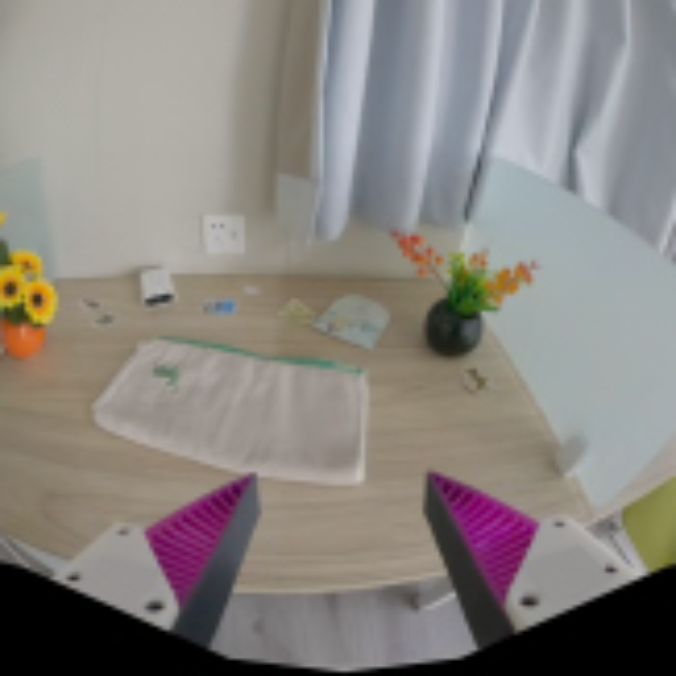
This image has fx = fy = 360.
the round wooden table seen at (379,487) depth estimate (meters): 0.410
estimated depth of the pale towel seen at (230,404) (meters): 0.460
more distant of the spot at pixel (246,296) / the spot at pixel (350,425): spot at pixel (246,296)
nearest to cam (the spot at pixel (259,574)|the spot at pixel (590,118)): spot at pixel (259,574)
